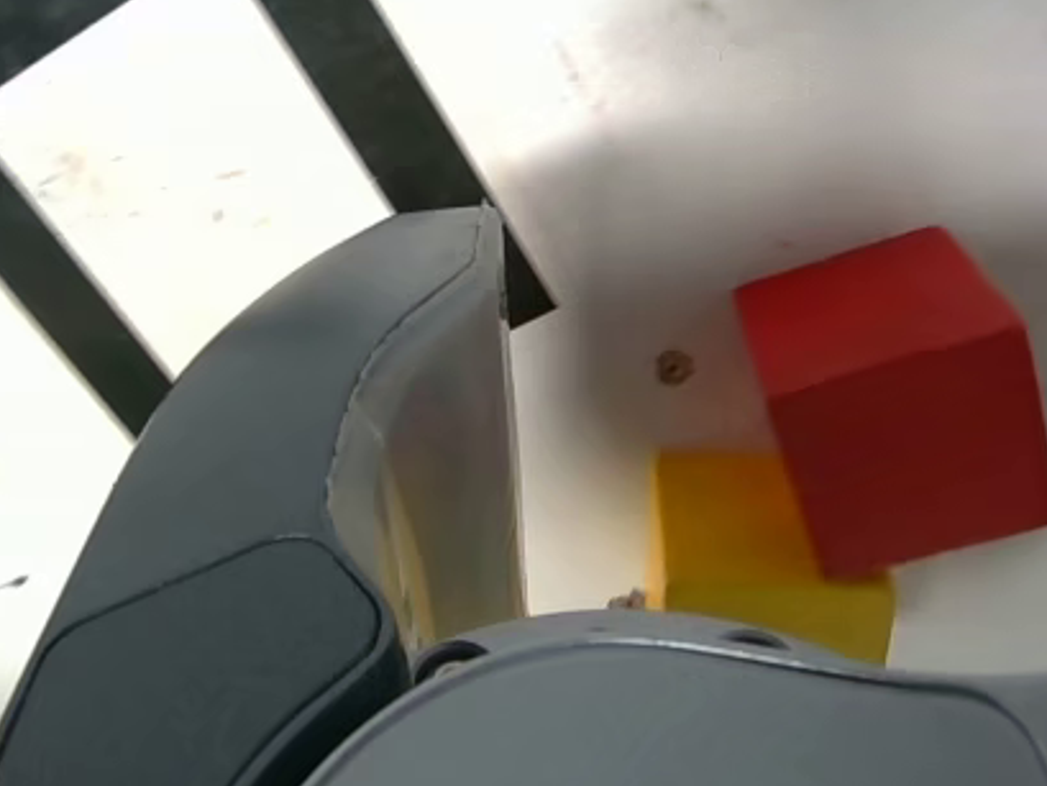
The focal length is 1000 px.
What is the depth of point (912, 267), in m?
0.17
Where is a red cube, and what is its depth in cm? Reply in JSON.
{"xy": [892, 359], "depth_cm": 15.4}
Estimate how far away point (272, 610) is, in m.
0.07
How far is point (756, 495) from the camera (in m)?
0.20
